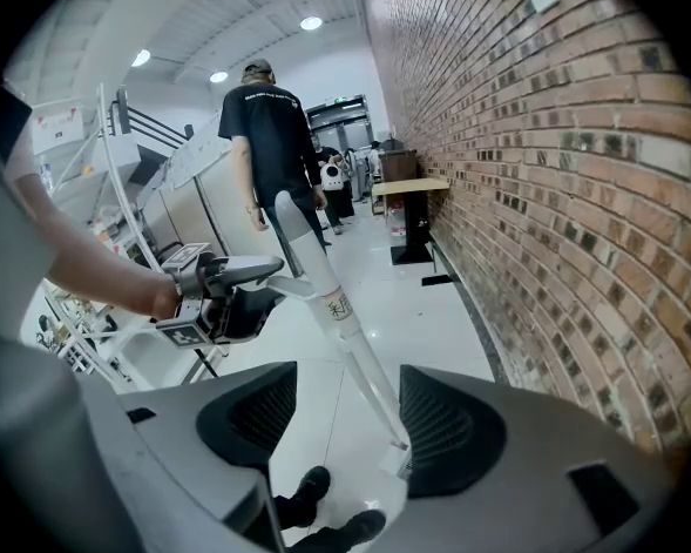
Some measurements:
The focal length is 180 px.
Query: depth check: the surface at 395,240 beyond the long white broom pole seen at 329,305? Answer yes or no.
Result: yes
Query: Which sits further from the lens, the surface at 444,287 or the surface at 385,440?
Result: The surface at 444,287 lies farther out.
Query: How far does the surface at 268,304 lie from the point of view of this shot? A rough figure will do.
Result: I'd estimate 0.24 meters.
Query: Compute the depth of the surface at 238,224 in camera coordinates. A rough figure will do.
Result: Close to 1.61 meters.
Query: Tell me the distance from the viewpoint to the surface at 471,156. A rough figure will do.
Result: Its depth is about 0.71 meters.
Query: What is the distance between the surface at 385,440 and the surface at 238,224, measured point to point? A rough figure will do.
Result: Approximately 2.02 meters.
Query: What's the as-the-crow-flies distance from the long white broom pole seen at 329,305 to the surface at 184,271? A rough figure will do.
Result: Around 0.19 meters.
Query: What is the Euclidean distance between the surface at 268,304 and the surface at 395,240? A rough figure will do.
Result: ~1.85 meters
